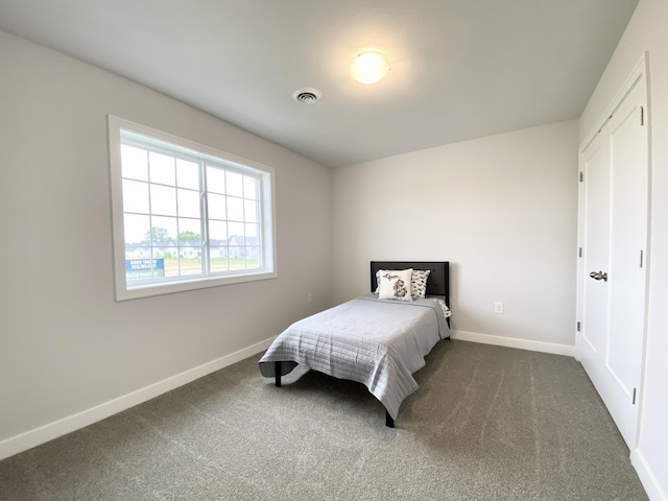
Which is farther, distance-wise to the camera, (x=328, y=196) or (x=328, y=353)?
(x=328, y=196)

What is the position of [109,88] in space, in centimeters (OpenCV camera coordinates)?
(-154, -111, 191)

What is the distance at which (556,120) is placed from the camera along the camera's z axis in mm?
2697

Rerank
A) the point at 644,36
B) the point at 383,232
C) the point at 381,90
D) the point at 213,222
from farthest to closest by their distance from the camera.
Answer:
the point at 383,232, the point at 213,222, the point at 381,90, the point at 644,36

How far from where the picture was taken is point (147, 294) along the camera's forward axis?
2084mm

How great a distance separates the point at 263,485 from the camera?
1320 millimetres

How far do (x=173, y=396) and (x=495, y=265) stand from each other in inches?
130

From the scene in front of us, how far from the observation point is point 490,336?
123 inches

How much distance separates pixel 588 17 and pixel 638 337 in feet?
5.56

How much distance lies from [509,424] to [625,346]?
792mm

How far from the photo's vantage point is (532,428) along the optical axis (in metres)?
1.67

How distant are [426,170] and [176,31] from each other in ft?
9.10

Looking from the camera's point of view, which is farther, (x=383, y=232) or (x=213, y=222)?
(x=383, y=232)

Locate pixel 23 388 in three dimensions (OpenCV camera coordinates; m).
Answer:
(-1.77, 0.79, 1.58)

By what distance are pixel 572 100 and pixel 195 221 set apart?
340 cm

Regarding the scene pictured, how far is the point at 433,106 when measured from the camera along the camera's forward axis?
239cm

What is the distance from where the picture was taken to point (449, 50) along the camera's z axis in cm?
171

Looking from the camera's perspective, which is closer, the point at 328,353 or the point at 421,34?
the point at 421,34

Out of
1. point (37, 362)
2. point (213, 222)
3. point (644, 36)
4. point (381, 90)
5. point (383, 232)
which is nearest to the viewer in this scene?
point (644, 36)

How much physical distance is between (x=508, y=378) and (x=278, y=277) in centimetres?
243

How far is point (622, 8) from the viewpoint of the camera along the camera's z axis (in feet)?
4.66

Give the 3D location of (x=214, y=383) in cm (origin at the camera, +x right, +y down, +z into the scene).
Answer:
(-100, 111, 232)

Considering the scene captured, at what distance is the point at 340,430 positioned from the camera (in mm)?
1706
